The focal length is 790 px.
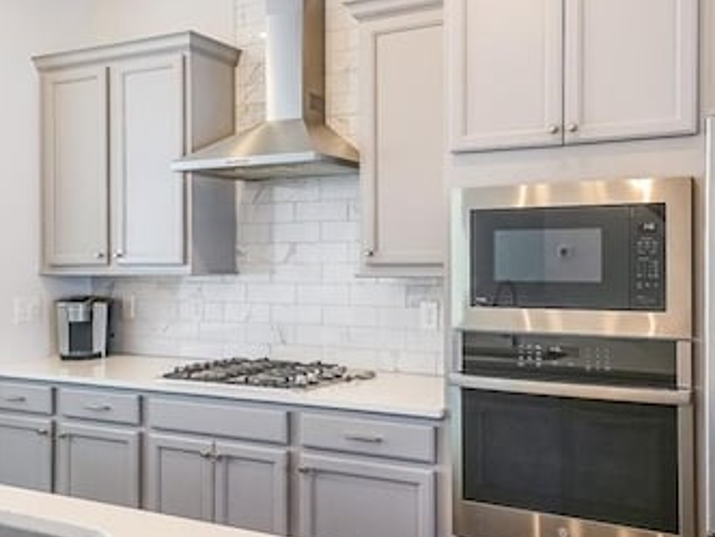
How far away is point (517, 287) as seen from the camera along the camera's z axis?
2.38m

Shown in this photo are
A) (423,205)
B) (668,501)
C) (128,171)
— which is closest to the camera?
(668,501)

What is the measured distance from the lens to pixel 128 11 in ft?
13.8

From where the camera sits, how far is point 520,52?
2.43 meters

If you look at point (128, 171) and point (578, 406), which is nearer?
point (578, 406)

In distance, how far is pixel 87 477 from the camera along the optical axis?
3.36 m

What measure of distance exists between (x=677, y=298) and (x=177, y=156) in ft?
7.58

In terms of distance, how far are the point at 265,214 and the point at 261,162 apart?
57 centimetres

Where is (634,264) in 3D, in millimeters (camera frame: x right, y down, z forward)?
(786, -12, 2163)

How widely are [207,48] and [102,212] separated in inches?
35.6

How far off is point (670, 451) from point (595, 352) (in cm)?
34

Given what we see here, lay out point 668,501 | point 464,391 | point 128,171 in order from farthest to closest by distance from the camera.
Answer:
1. point 128,171
2. point 464,391
3. point 668,501

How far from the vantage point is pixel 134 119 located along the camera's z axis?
12.2 feet

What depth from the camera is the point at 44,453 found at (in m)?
3.49

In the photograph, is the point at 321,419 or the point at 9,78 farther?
the point at 9,78

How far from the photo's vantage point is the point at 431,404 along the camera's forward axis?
2.59 meters

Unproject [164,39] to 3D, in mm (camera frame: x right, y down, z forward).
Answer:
(-836, -1004, 3602)

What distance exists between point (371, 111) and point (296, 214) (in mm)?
767

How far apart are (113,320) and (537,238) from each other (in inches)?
103

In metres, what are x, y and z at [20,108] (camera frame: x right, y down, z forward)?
(-1.57, -0.75, 3.92)

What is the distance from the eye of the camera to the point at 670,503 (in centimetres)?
207

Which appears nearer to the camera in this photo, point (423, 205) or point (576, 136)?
point (576, 136)

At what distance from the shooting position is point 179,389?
3079 millimetres
